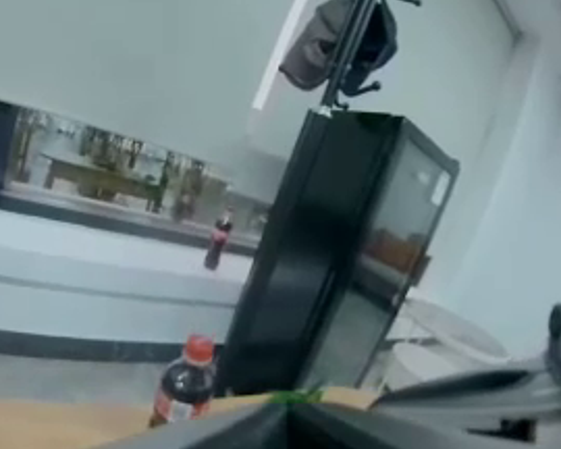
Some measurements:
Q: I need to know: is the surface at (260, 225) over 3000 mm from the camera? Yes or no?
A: No
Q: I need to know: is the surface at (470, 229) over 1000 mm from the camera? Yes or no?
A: Yes
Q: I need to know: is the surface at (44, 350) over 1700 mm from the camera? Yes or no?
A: No
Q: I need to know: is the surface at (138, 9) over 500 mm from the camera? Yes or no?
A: Yes
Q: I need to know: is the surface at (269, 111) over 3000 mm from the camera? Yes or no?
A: No
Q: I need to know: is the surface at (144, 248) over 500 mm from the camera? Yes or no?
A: Yes
